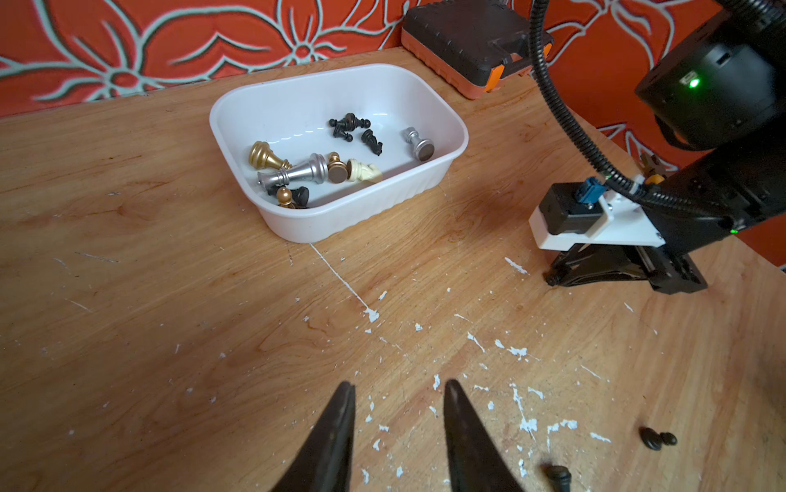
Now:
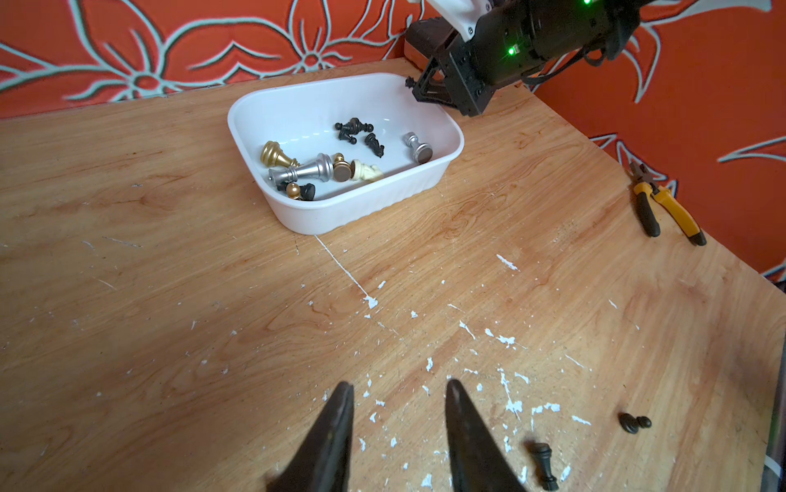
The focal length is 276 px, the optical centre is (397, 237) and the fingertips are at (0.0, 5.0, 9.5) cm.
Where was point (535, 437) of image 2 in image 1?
[552, 458]
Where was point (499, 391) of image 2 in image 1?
[512, 409]
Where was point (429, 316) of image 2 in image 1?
[435, 328]
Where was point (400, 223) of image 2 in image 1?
[401, 227]
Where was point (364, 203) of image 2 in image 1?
[362, 207]
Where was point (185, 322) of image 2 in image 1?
[168, 346]
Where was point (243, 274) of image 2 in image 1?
[232, 289]
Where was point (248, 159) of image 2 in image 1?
[233, 162]
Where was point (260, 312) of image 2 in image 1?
[251, 331]
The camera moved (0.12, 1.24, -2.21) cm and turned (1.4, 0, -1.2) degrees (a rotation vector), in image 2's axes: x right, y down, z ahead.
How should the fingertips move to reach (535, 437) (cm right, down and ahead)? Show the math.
Same point in image 1: (552, 458)
Lens distortion: small
Corrected for the turn = (552, 458) rotated by (-1.4, 0, 1.2) degrees = (550, 473)
Parallax in y = 473 - 437 = 36 px
Pixels from centre = 473 - 237 = 236 px
Depth = (focal length * move down - pixels from centre * move ahead) / parallax = (276 * 1.24 - 236 * (-2.21)) / 36 = (342.24 - (-521.56)) / 36 = 863.8 / 36 = 24.0 cm
Right of the camera: about 12.0 cm
Down from the camera: about 16.3 cm
From the fingertips = (right, down, depth) - fingertips = (12.0, 16.3, 24.0) - (0.0, 5.0, 9.5) = (12.0, 11.3, 14.5) cm
Between the fingers? no
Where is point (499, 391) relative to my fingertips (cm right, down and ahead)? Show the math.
Same point in image 1: (512, 409)
Lens distortion: small
Corrected for the turn = (512, 409) rotated by (-1.4, 0, 1.2) degrees = (510, 421)
Parallax in y = 421 - 391 = 30 px
Pixels from centre = 421 - 237 = 184 px
Depth = (focal length * move down - pixels from centre * move ahead) / parallax = (276 * 1.24 - 184 * (-2.21)) / 30 = (342.24 - (-406.64)) / 30 = 748.88 / 30 = 25.0 cm
Right of the camera: about 9.2 cm
Down from the camera: about 13.1 cm
From the fingertips = (right, down, depth) - fingertips = (9.2, 13.1, 25.0) - (0.0, 5.0, 9.5) = (9.2, 8.1, 15.5) cm
Between the fingers? no
